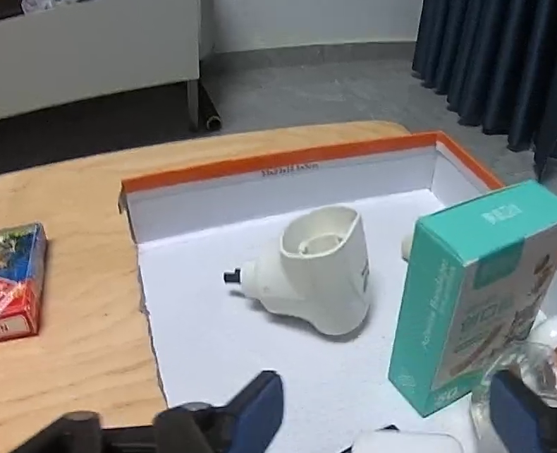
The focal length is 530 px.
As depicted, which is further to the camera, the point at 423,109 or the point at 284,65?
the point at 284,65

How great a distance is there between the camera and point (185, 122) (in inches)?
53.73

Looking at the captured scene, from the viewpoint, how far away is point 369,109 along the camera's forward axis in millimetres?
1433

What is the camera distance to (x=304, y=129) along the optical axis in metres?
0.485

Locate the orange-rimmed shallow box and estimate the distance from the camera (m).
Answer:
[277, 165], 0.352 m

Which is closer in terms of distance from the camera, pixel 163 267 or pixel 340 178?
pixel 163 267

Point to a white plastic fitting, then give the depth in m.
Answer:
(319, 278), 0.252 m

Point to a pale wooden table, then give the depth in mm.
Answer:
[37, 401], 253 mm

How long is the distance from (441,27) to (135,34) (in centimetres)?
90.2

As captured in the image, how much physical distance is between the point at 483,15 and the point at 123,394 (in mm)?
1284

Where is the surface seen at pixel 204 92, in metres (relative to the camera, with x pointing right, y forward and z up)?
(-0.216, 1.445, 0.373)

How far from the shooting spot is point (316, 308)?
26.6 centimetres

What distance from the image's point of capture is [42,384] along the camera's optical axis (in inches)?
10.29

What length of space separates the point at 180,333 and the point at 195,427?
196mm

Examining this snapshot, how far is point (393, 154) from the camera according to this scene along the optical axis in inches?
14.70

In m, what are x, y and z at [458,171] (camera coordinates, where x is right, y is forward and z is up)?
(0.128, 0.362, 0.041)

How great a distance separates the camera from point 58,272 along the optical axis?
334mm

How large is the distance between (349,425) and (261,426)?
13.5 cm

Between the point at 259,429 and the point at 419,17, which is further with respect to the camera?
the point at 419,17

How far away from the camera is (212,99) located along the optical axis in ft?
4.828
